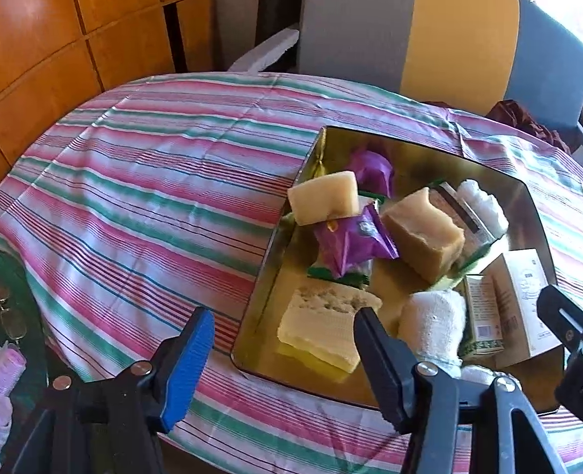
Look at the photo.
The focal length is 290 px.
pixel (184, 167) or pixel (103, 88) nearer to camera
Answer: pixel (184, 167)
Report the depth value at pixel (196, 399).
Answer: It's roughly 19.5 cm from the lens.
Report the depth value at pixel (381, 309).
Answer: I'd say 24.1 cm.
